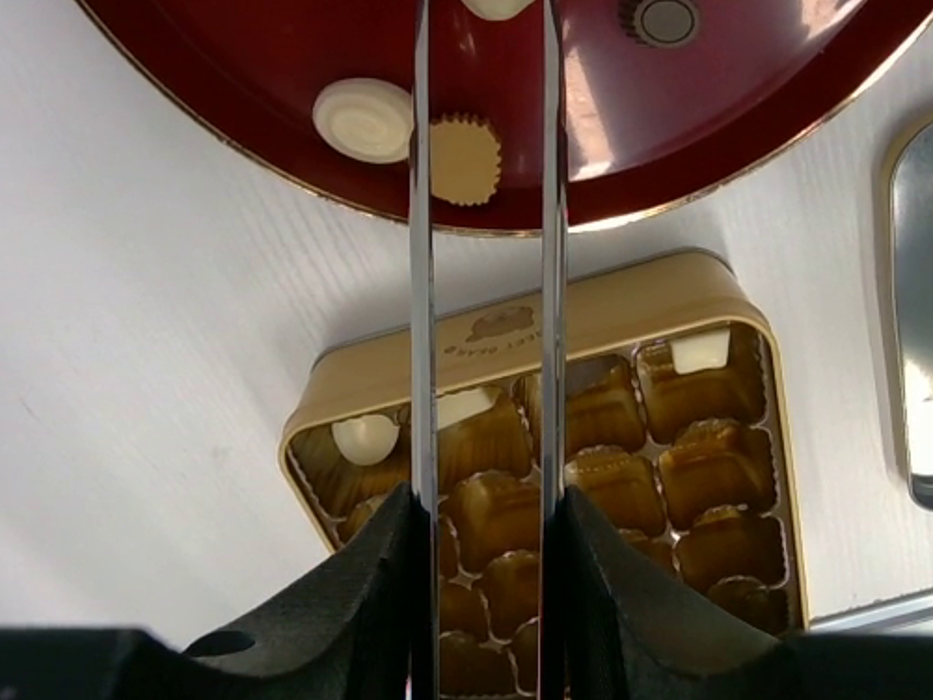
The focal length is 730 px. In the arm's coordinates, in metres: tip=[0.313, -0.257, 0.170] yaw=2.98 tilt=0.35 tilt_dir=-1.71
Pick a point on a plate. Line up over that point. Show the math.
Plate: pixel (248, 38)
Going straight down, the gripper lands at: (494, 253)
Offset right in the image ≈ -0.081 m
Offset up in the image ≈ 0.075 m
Image right, in the arm's axes = (cos(yaw), sin(yaw)) = (cos(2.98), sin(2.98)) = (-0.987, 0.161)
Image up, in the arm's axes = (-sin(yaw), cos(yaw)) = (-0.161, -0.987)
Move = offset right * image right + offset up * image up = -0.081 * (-0.987, 0.161) + 0.075 * (-0.161, -0.987) = (0.068, -0.087) m
Target = tip + move = (0.313, -0.257) + (0.068, -0.087) = (0.381, -0.344) m
Length of the move = sqrt(0.068^2 + (-0.087)^2) = 0.110 m
Lined up before moving (within 0.02 m)? 0.110 >= 0.02, so no
